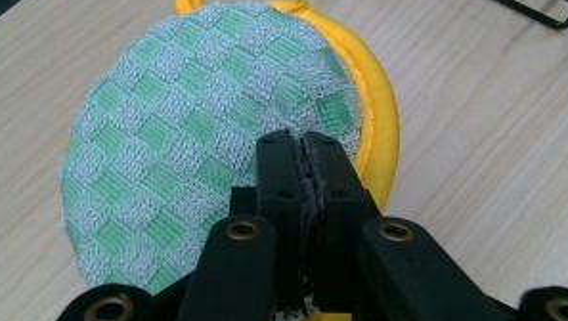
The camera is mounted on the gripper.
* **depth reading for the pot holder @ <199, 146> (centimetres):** 12.5
